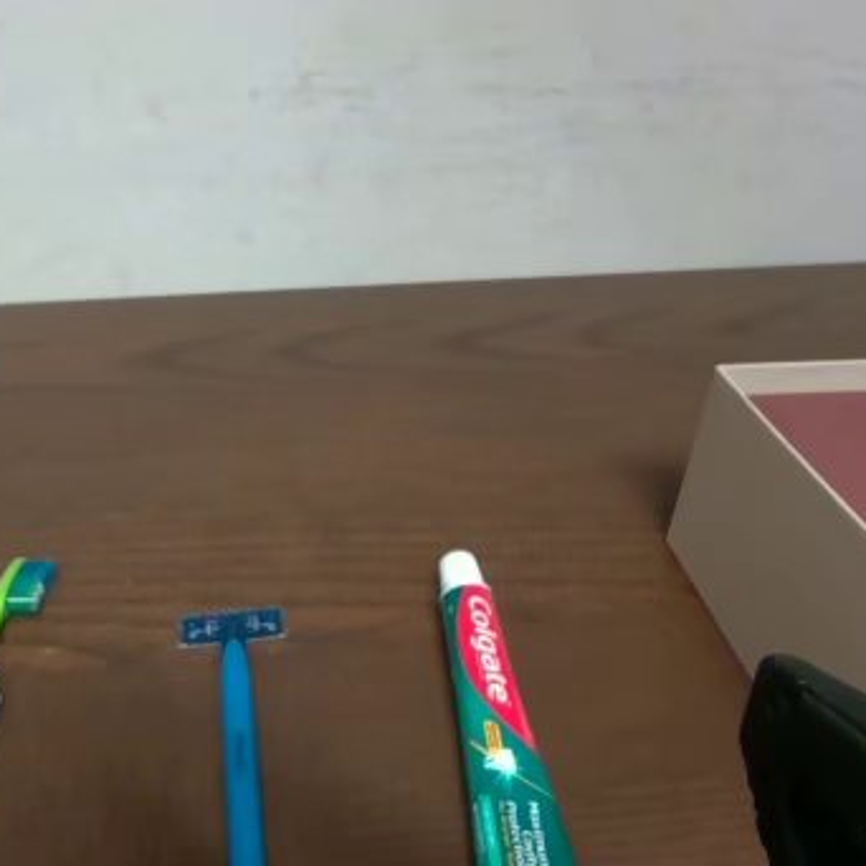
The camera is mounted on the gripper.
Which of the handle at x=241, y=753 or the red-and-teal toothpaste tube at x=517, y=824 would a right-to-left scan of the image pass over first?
The red-and-teal toothpaste tube.
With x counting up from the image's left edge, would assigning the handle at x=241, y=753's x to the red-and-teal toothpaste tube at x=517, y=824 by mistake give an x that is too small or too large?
Too small.
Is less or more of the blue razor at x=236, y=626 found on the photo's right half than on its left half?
Less.
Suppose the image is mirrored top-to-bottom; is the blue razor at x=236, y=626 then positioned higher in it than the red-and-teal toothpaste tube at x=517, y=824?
No.
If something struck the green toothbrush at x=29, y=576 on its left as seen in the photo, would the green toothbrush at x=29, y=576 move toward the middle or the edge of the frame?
The middle.
